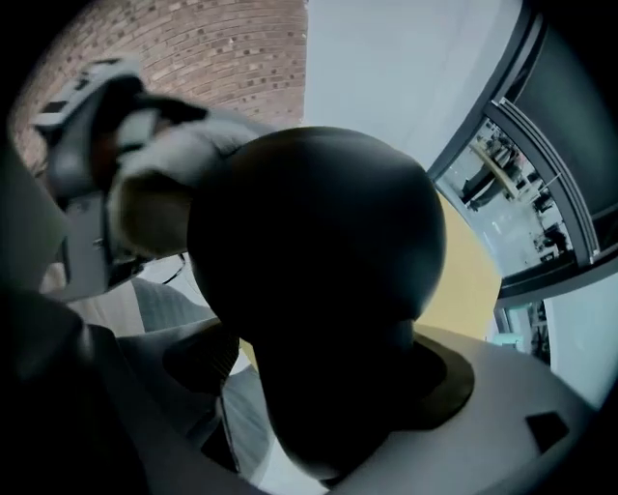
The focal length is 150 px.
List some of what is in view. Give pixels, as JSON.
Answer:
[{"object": "dark kettle", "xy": [319, 272]}]

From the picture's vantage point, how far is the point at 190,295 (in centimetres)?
88.2

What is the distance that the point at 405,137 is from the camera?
0.49 meters

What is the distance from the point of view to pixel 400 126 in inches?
18.63

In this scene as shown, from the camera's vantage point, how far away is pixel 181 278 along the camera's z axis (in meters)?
0.94

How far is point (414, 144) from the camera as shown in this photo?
47.0cm

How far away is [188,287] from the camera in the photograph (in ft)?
2.98

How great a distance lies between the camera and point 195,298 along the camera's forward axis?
34.62 inches
